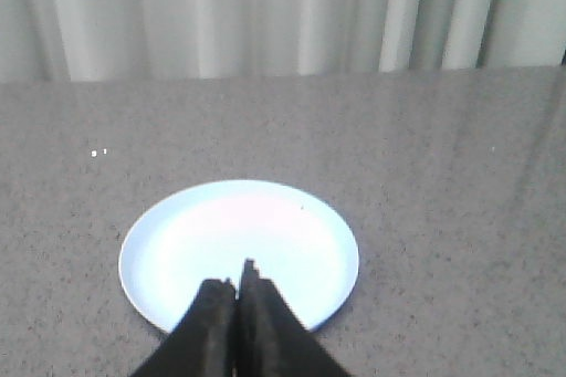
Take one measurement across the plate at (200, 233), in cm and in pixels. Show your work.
Physical size ≈ 18.5 cm
Edges: (119, 257), (357, 253)
Size in the image = √((357 - 119)² + (257 - 253)²) = 238 px
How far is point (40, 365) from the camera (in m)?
0.37
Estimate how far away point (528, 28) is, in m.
0.69
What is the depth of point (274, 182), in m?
0.53
